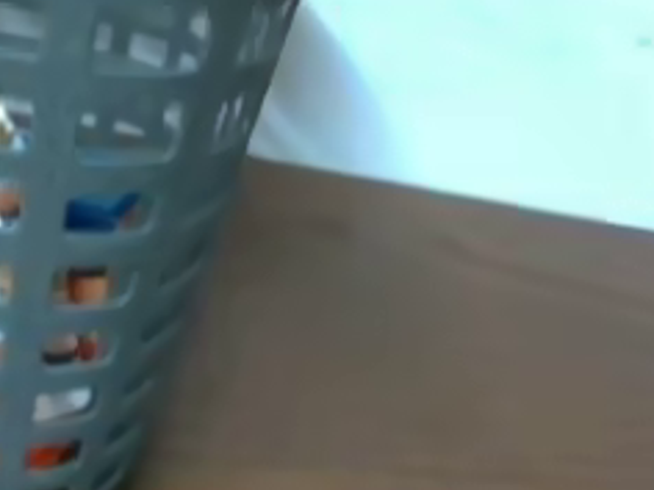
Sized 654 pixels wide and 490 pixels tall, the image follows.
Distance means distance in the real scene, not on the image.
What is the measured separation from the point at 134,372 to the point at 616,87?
1.529 feet

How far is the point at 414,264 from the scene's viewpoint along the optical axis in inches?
22.24

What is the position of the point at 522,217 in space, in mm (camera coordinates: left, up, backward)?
(-131, 20, -662)

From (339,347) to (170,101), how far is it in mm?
293

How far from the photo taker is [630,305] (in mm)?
590

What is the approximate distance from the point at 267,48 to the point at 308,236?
1.140ft

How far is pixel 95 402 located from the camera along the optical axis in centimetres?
25.4

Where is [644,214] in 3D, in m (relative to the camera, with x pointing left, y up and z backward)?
(-0.217, 0.022, -0.682)

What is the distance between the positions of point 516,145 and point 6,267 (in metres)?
0.489

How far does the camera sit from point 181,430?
38.7cm

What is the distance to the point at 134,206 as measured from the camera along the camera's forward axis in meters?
0.221

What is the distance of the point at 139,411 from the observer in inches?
11.21

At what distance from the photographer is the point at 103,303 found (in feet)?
0.751

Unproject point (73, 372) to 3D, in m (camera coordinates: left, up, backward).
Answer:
(0.069, -0.035, -0.238)

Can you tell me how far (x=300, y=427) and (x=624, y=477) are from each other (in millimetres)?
152

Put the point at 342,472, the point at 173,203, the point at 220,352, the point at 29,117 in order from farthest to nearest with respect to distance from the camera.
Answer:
the point at 220,352, the point at 342,472, the point at 173,203, the point at 29,117

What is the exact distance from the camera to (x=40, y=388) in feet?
0.772

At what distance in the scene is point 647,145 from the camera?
0.653 meters

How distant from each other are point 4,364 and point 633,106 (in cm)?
51.3

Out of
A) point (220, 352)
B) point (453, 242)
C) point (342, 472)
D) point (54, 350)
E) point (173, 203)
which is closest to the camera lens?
point (173, 203)

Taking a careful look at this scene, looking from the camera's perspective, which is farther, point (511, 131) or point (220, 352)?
point (511, 131)

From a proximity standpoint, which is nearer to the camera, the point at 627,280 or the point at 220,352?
the point at 220,352

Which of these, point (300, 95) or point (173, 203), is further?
point (300, 95)
